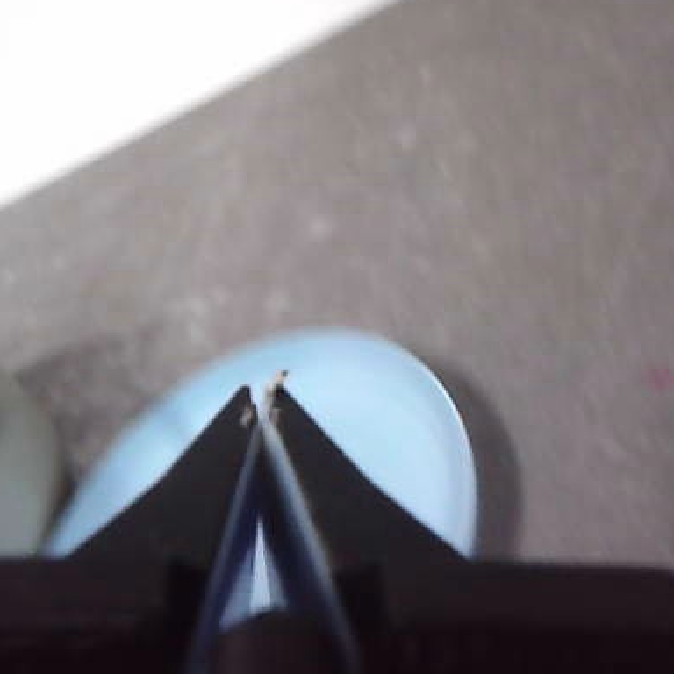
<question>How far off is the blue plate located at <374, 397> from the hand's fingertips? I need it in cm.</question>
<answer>The distance separating the blue plate located at <374, 397> from the fingertips is 22.3 cm.</answer>
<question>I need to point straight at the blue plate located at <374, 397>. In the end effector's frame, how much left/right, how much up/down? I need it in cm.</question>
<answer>The sideways and vertical offset from the gripper's axis to the blue plate located at <374, 397> is 5.0 cm to the right and 11.2 cm down.</answer>
